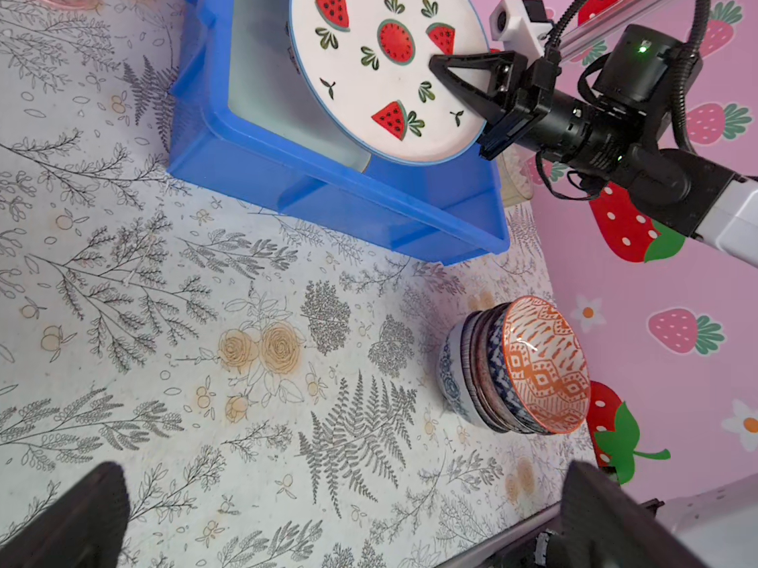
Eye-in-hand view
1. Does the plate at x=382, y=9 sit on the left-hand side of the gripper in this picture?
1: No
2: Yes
1
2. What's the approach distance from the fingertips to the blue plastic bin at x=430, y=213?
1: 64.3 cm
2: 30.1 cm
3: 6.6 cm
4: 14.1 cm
2
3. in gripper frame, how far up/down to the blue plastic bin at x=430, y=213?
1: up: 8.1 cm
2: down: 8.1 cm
2
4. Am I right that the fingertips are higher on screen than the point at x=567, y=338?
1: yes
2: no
2
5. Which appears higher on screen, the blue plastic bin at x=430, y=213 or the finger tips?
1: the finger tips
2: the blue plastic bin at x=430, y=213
2
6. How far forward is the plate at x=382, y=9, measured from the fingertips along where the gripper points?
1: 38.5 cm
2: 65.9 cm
1
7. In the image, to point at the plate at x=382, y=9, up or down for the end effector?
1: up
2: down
1
